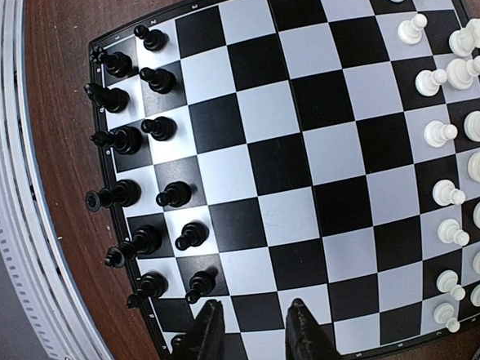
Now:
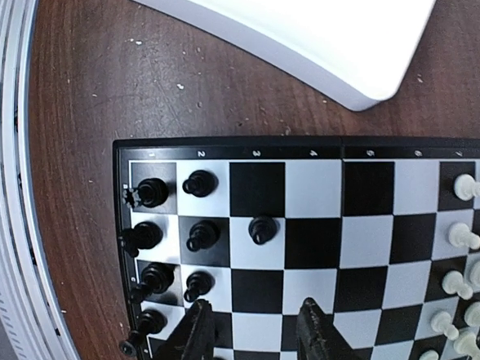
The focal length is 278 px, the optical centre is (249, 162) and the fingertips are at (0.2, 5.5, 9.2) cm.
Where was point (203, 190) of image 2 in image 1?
[157, 45]
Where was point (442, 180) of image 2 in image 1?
out of view
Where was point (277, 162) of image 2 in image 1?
[211, 7]
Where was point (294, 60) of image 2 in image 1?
out of view
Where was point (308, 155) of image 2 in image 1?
out of view
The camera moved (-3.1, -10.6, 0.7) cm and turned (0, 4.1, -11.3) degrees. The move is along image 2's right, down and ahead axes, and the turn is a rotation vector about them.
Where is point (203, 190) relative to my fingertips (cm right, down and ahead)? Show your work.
In image 1: (157, 45)
Lens distortion: too large to triangulate
Estimated depth: about 15.1 cm
Right of the camera = (x - centre x) * depth / focal length = (203 - 249) * 15.1 / 278 = -2.5 cm
Down from the camera = (y - centre y) * depth / focal length = (190 - 162) * 15.1 / 278 = 1.5 cm
Offset = (right, down, depth) - fingertips = (-2.5, 1.5, 15.1) - (0.2, 5.5, 9.2) = (-2.7, -4.0, 5.9) cm
If I closed now, would that point be between the fingertips? no
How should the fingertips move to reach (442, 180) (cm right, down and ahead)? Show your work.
In image 1: out of view, so can't triangulate
Estimated depth: about 14.2 cm
Right of the camera: about 11.9 cm
Down from the camera: about 1.1 cm
Offset = (right, down, depth) - fingertips = (11.9, 1.1, 14.2) - (0.2, 5.5, 9.2) = (11.7, -4.4, 5.0) cm
If I closed now, would that point be between the fingertips? no
